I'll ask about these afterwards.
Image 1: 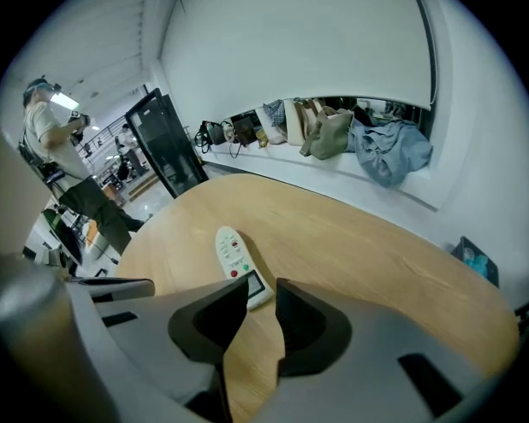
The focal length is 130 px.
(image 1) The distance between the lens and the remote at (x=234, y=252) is 6.5 in.
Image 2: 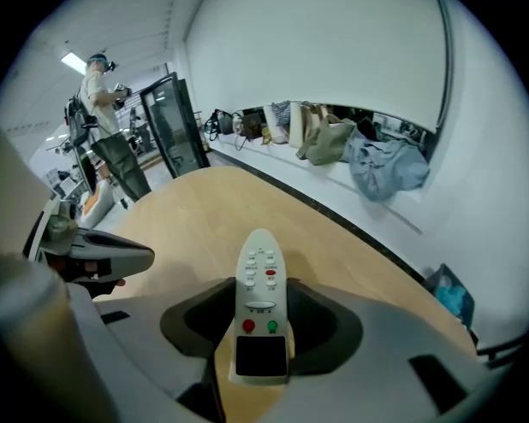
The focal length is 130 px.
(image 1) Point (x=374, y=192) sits 19.6 in from the camera.
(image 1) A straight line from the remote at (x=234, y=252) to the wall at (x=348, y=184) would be 25.7 in long.
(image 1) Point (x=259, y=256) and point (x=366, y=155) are 22.6 in apart.
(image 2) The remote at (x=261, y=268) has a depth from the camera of 3.9 in.
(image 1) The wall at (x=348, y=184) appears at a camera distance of 23.0 in.
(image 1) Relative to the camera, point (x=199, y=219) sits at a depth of 10.9 in.
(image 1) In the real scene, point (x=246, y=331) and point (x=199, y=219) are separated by 9.4 in, point to point.
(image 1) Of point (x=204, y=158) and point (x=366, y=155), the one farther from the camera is point (x=204, y=158).
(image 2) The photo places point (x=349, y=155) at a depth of 19.0 in.
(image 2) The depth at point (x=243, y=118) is 35.0 in.
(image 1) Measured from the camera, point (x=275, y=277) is 6.0 in away.
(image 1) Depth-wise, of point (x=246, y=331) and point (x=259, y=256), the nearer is point (x=246, y=331).
